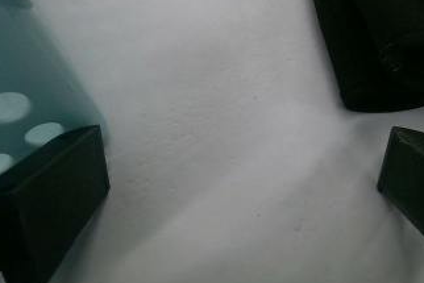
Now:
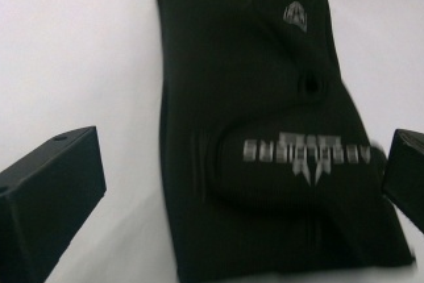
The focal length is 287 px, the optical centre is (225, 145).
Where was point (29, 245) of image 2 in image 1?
on the gripper
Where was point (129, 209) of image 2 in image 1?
[279, 37]
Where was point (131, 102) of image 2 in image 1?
out of view
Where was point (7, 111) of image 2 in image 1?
out of view
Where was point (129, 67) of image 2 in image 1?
out of view
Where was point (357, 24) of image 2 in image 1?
out of view
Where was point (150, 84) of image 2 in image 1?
out of view
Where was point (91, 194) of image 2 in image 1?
on the gripper
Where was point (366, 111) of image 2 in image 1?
out of view
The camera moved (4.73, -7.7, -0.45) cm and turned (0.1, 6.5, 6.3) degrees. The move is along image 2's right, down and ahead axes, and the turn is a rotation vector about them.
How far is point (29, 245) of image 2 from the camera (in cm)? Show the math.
Same point in image 1: it moves with the camera, so can't triangulate
Depth by eye ≈ 5.5 cm
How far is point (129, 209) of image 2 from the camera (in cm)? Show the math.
Same point in image 1: (279, 37)
Lens distortion: small
Without the rotation = (279, 37) rotated by (-0.1, -6.5, -6.3) degrees = (234, 35)
Disparity in y = 35 - 209 = -174 px
Pixels from centre = 35 - 145 = -110 px
Depth = (focal length × move down - pixels from centre × move ahead) / disparity = (287 × (-7.7) - (-110) × (-0.45)) / (-174) = (-2209.9 - 49.5) / (-174) = -2259.4 / (-174) = 13.0 cm
